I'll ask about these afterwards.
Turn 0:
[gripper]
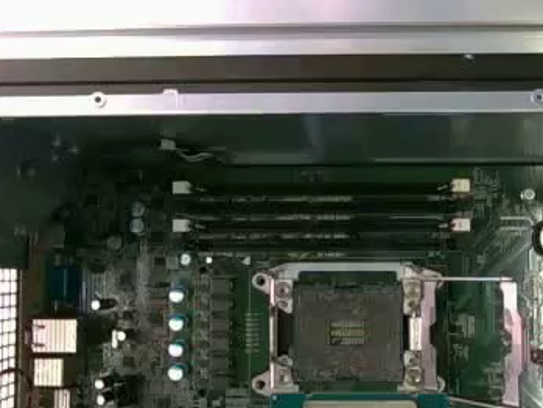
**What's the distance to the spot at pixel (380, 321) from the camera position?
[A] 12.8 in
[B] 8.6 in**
A

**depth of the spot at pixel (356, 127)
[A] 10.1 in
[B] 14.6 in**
A

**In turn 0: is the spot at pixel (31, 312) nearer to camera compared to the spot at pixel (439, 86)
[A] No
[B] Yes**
A

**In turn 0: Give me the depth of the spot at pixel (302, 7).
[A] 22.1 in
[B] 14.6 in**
B

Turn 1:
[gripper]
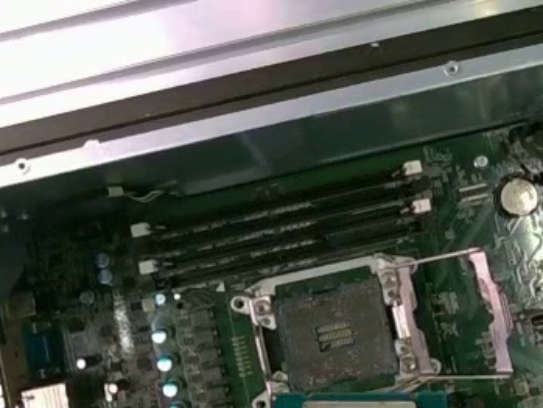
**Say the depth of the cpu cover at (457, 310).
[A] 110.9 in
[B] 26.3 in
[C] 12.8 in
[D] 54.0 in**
C

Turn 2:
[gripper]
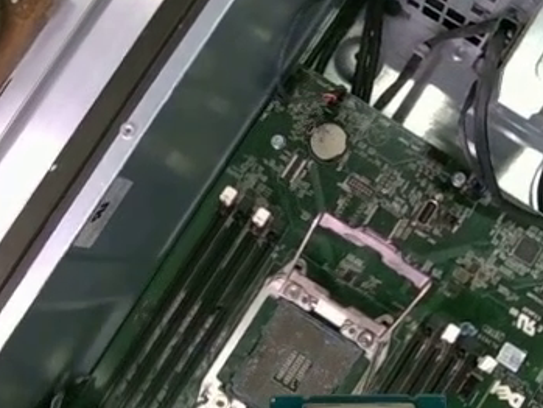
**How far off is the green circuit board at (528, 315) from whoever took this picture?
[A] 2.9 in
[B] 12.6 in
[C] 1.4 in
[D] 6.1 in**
B

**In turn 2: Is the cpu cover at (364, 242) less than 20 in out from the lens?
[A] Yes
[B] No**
A

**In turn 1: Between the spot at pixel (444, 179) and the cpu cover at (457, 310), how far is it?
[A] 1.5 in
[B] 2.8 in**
B

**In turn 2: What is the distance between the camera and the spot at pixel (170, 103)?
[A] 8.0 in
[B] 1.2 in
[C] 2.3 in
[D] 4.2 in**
A

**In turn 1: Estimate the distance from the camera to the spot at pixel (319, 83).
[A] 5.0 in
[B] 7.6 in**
B

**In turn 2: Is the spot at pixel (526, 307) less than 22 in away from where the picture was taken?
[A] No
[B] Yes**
B

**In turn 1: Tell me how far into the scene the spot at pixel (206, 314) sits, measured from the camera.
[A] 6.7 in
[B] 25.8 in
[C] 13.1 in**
C

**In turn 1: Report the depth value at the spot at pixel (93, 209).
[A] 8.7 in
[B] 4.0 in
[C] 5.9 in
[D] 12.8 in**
D

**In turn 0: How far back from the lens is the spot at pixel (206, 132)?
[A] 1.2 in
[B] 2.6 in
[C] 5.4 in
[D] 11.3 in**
D

